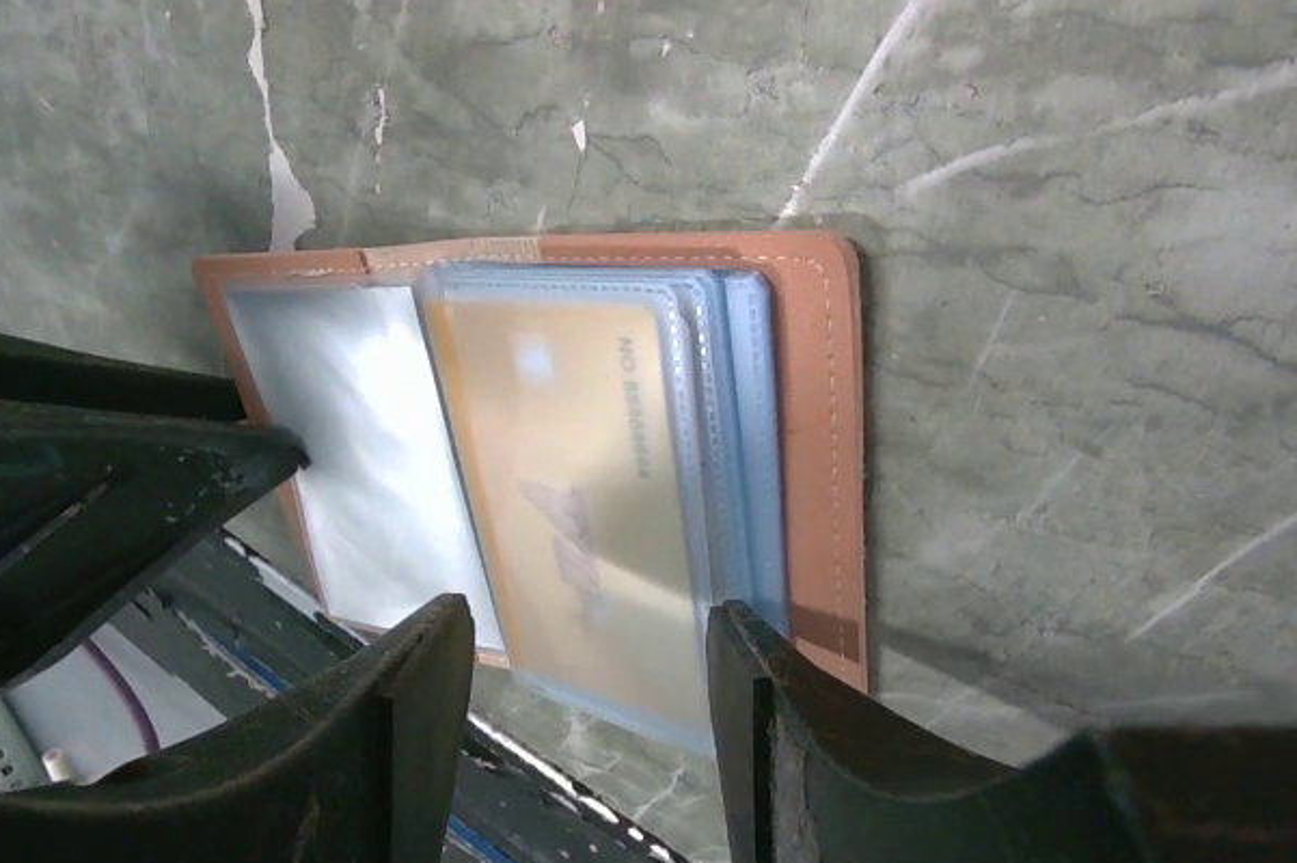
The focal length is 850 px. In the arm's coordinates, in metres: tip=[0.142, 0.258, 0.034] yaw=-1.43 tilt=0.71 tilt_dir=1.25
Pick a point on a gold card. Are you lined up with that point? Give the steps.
Gold card: pixel (555, 395)
Where the gripper would land, going straight down: (645, 571)
Error right in the image ~ -0.021 m
Error up in the image ~ 0.029 m
Image right, in the arm's axes = (cos(yaw), sin(yaw)) = (cos(-1.43), sin(-1.43)) = (0.140, -0.990)
Image up, in the arm's axes = (-sin(yaw), cos(yaw)) = (0.990, 0.140)
Move = error right * image right + error up * image up = -0.021 * (0.140, -0.990) + 0.029 * (0.990, 0.140) = (0.026, 0.025) m
New position = tip + move = (0.142, 0.258) + (0.026, 0.025) = (0.168, 0.283) m
Length of the move = sqrt(0.026**2 + 0.025**2) = 0.036 m
Lined up (within 0.02 m)? 0.036 >= 0.02, so no
